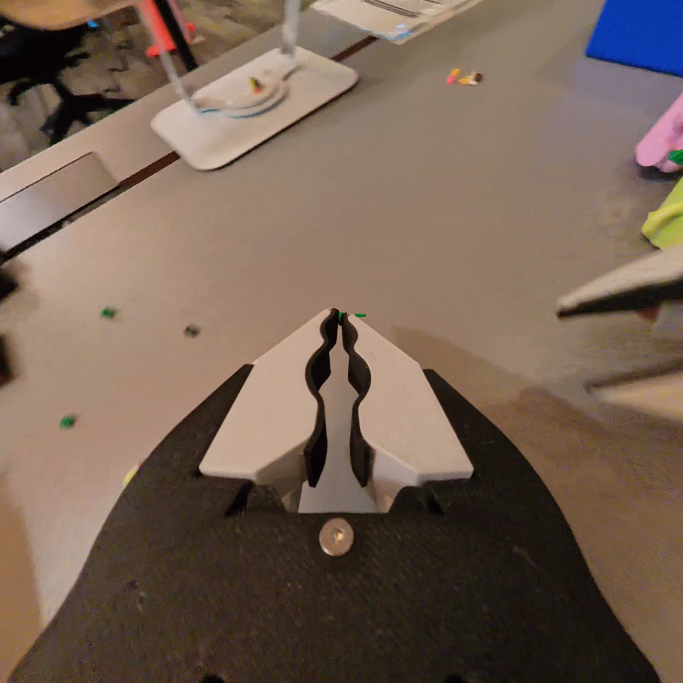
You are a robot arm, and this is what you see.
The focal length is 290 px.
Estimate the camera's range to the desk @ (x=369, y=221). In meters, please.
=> 0.247 meters.
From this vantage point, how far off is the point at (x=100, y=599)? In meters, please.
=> 0.046 meters.
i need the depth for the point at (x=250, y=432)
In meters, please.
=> 0.073 meters.
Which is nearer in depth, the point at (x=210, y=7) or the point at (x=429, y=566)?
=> The point at (x=429, y=566).
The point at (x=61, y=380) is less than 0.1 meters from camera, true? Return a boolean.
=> False
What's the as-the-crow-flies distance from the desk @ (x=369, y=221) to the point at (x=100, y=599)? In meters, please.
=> 0.256 meters.
